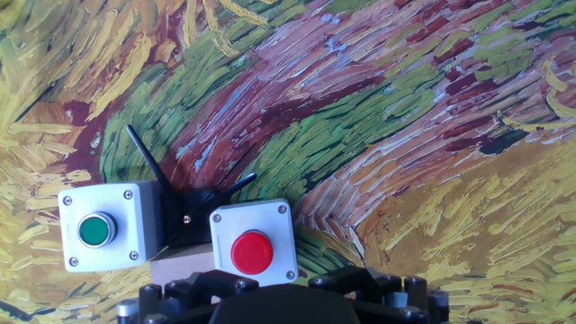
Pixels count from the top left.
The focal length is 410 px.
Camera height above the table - 42.4 cm
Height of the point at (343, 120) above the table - 0.0 cm
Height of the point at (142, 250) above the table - 7.0 cm
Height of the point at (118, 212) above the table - 7.2 cm
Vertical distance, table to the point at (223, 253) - 6.9 cm
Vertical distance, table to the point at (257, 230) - 7.4 cm
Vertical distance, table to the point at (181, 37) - 0.0 cm
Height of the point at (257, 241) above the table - 8.8 cm
